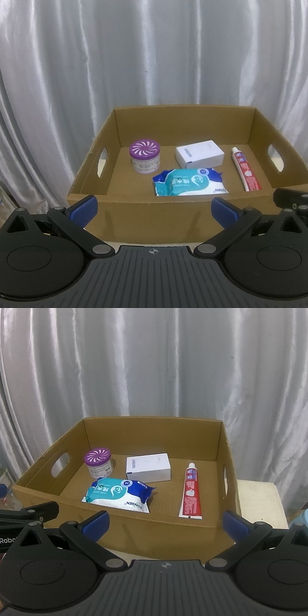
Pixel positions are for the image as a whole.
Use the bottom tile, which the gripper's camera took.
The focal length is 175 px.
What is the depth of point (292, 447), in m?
0.547
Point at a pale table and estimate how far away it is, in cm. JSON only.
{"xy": [260, 497], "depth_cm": 34.0}
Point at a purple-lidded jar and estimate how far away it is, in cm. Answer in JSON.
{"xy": [98, 464], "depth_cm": 35.1}
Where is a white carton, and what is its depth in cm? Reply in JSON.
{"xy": [148, 467], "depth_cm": 36.0}
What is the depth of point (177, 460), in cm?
43.0
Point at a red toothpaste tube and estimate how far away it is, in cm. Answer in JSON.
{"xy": [191, 492], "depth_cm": 32.4}
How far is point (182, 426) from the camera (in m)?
0.385
